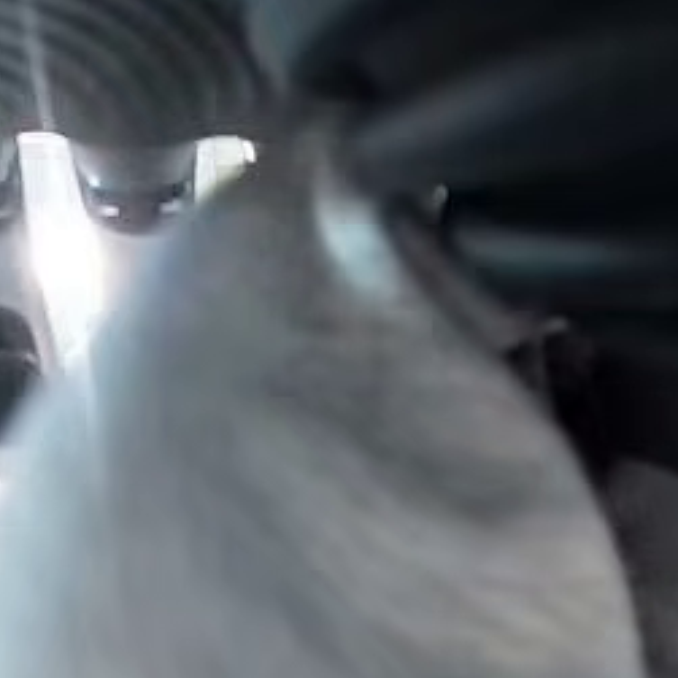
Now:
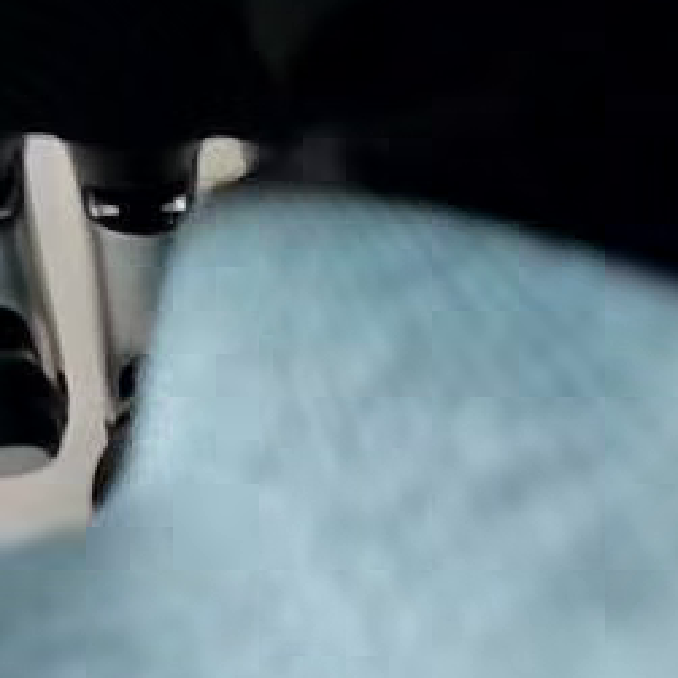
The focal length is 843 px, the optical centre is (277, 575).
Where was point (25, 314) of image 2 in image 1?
on the gripper
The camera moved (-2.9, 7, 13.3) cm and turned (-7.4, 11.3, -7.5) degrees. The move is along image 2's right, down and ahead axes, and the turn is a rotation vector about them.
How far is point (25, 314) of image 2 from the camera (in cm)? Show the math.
Match in image 1: it moves with the camera, so can't triangulate
Depth ≈ 11.6 cm
